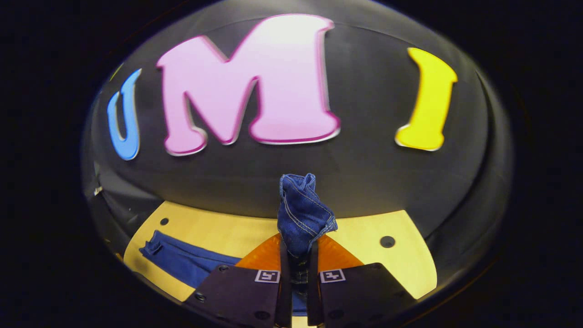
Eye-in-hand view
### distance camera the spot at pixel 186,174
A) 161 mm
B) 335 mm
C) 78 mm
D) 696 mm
B)

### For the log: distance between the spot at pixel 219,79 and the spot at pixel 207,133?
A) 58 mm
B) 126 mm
B)

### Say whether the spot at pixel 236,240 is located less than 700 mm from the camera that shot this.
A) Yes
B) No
A)

